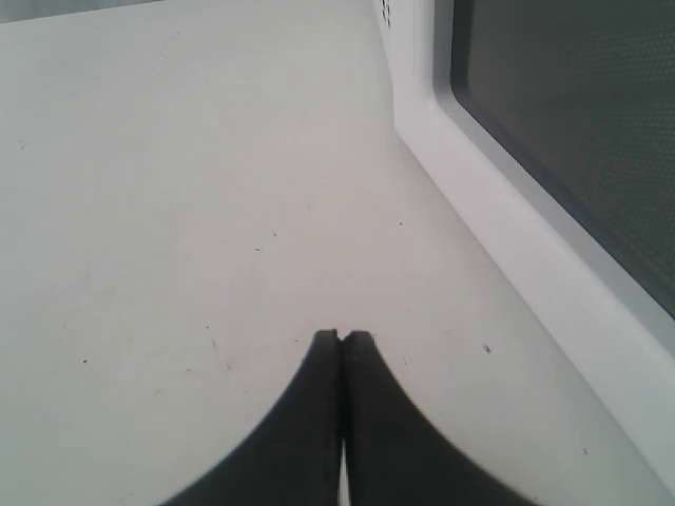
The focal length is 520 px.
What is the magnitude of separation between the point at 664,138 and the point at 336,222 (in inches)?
7.68

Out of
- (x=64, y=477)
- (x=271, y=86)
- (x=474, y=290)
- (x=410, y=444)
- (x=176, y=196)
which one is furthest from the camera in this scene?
(x=271, y=86)

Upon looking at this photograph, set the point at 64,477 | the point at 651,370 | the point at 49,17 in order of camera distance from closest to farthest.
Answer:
the point at 651,370, the point at 64,477, the point at 49,17

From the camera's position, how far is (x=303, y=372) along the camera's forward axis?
0.10 metres

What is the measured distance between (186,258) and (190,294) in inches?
1.19

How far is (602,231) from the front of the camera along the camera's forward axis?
7.90 inches

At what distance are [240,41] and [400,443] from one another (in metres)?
0.54

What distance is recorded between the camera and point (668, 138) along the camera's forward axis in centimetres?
16.1

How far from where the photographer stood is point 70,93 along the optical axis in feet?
1.63

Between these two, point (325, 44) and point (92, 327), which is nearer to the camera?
point (92, 327)

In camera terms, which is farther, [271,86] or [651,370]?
[271,86]

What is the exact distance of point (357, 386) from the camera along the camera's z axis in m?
0.09

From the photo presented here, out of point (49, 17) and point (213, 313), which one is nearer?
point (213, 313)

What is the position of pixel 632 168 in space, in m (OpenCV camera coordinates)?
(0.101, -0.021, 0.178)

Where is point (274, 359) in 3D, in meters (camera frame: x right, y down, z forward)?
(-0.030, 0.065, 0.257)

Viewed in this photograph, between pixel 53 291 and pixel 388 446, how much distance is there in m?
0.29

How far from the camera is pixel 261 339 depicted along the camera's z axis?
0.27 meters

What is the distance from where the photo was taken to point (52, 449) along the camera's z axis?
0.766ft

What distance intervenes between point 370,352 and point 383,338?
0.16 meters

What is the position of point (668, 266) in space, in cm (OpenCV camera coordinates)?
(11.1, 1.2, 17.6)

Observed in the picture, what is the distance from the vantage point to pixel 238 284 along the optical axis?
0.30 m

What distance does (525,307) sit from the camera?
0.27m

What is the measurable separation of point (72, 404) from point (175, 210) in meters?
0.14
